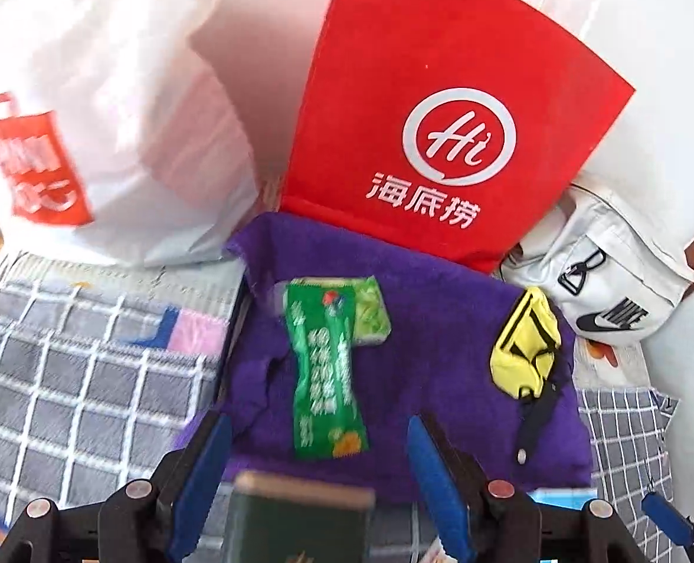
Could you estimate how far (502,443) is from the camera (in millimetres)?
285

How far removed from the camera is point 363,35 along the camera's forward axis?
0.615 ft

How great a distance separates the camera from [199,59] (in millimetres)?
172

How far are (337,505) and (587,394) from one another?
360 mm

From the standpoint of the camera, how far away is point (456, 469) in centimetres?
8.0

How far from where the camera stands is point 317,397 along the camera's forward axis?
241 mm

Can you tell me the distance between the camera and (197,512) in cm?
7.0

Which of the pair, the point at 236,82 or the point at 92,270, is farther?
the point at 236,82

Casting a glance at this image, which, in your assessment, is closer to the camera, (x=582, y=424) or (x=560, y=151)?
(x=560, y=151)

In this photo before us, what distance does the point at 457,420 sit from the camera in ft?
0.930

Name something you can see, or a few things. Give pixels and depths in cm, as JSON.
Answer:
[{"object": "light green tissue pack", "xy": [373, 309], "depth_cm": 28.4}, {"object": "red paper bag", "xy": [444, 123], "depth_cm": 23.3}, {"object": "purple towel", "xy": [414, 388], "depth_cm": 28.5}, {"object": "white Nike bag", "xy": [615, 276], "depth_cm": 33.4}, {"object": "yellow pouch", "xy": [526, 347], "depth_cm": 32.0}, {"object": "green snack packet", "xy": [326, 371], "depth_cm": 24.8}]

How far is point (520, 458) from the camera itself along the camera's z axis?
0.275 metres

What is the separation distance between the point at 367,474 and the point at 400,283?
0.557 feet

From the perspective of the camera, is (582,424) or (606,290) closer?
(582,424)

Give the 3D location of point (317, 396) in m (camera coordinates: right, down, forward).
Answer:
(-0.020, 0.079, 0.242)

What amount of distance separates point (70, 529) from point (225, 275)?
10.16 inches

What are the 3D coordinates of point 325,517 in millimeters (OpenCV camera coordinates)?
(-9, 122, 159)

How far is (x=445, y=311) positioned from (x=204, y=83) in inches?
11.02
